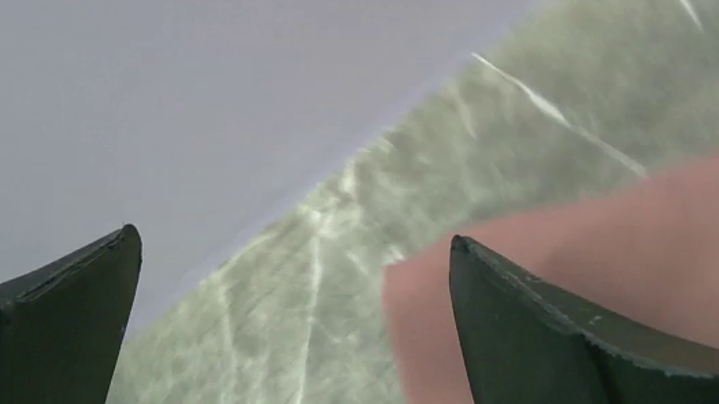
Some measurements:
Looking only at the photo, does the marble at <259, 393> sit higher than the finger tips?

no

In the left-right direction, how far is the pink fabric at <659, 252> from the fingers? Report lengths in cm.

right by 13.5

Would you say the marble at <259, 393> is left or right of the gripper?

left

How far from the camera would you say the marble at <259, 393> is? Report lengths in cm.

27.5

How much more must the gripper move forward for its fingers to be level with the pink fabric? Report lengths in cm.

2.7

